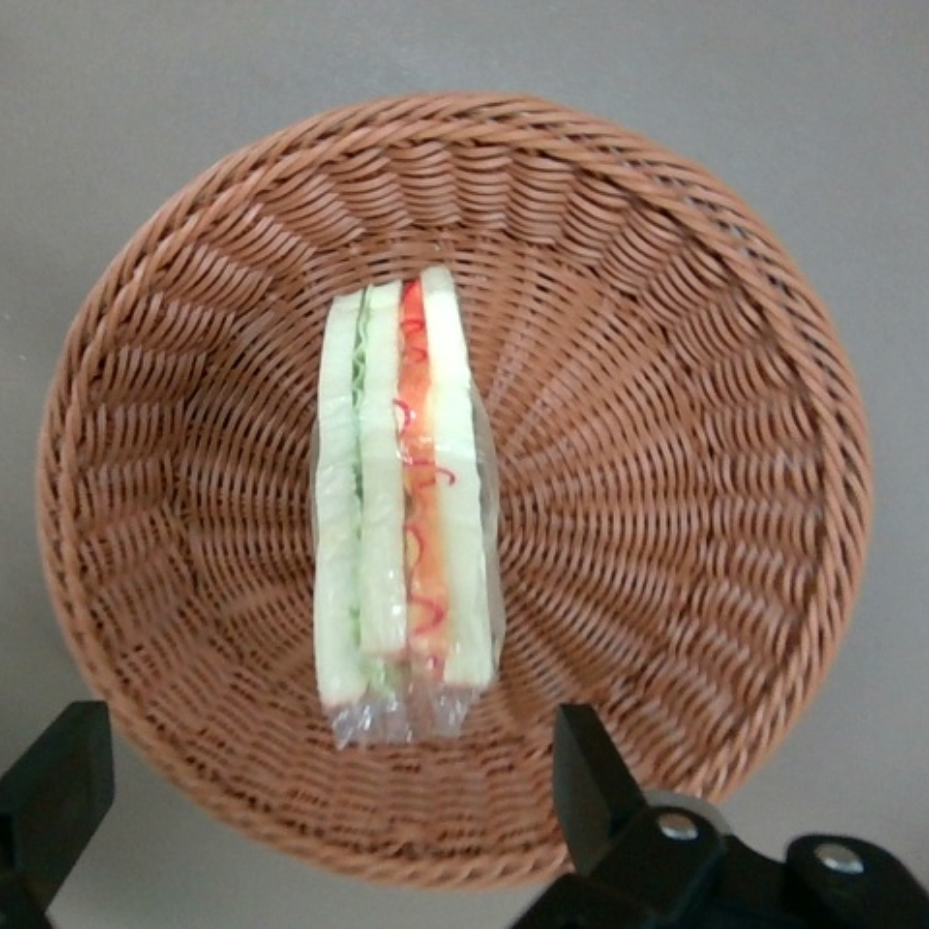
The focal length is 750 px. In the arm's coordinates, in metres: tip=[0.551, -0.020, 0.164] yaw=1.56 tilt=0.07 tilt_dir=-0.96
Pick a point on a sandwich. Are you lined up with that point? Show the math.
Sandwich: pixel (405, 508)
Going straight down, the gripper lands at: (355, 644)
Gap right in the picture ≈ 0.013 m
Gap up in the picture ≈ 0.030 m
Picture right, in the arm's axes = (cos(yaw), sin(yaw)) = (cos(1.56), sin(1.56)) = (0.011, 1.000)
Picture up, in the arm's axes = (-sin(yaw), cos(yaw)) = (-1.000, 0.011)
Move = gap right × picture right + gap up × picture up = 0.013 × (0.011, 1.000) + 0.030 × (-1.000, 0.011) = (-0.030, 0.013) m
Target = tip + move = (0.551, -0.020) + (-0.030, 0.013) = (0.521, -0.007) m
Distance to move = √((-0.030)² + 0.013²) = 0.033 m
Lined up (within 0.02 m)? 0.033 ≥ 0.02, so no
